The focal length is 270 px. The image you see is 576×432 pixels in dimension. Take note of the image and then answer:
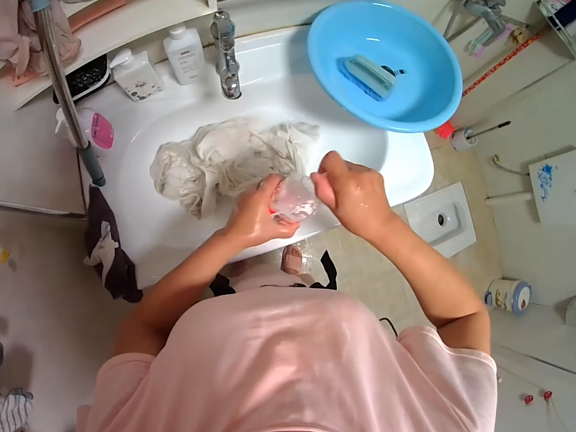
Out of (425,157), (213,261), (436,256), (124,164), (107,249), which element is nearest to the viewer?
(436,256)

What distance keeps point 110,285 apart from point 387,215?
0.533 meters

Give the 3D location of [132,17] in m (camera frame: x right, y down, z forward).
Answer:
(-0.227, -0.296, 0.271)

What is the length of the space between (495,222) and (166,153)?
6.412 ft

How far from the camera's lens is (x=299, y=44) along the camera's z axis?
0.571m

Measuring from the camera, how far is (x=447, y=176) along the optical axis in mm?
1553

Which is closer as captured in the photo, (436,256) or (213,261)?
(436,256)

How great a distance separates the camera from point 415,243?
0.320m

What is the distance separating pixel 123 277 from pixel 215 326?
337 millimetres

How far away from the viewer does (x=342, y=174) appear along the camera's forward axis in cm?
31.7

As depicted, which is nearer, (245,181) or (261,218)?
(261,218)

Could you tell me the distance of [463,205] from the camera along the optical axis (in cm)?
147.7

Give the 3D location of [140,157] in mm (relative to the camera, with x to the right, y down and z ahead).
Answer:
(-333, -133, 542)

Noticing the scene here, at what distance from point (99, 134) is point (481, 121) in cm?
183.6

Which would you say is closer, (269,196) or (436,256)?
(436,256)

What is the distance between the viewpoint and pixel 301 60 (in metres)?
0.596

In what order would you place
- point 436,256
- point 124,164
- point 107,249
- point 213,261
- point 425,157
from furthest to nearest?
point 425,157 → point 124,164 → point 107,249 → point 213,261 → point 436,256

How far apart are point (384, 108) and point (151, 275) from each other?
636 millimetres

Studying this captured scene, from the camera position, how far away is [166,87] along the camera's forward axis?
52.5cm

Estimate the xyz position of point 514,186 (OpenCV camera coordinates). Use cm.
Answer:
(145.9, -18.4, 128.4)

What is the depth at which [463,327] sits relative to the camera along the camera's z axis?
280 mm

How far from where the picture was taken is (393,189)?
1.813 feet

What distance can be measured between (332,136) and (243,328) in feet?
1.809
